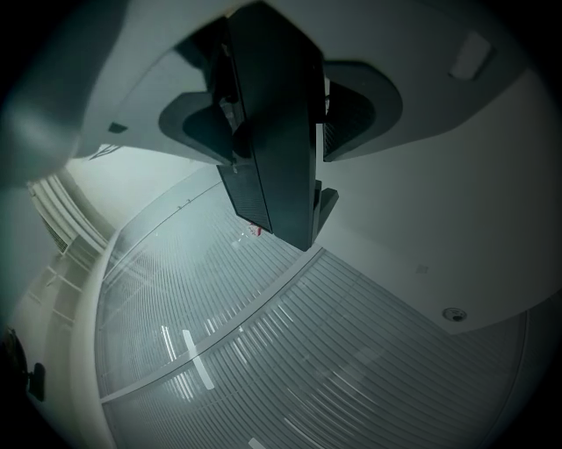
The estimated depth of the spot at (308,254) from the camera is 435 mm.
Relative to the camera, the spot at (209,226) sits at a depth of 725 mm.
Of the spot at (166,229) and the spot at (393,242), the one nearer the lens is the spot at (393,242).
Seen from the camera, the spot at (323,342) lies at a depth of 271 mm.
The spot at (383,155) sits 156 mm from the camera.
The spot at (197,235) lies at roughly 698 mm from the camera.
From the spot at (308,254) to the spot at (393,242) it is 263 mm.
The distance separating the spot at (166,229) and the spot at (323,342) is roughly 1160 mm.
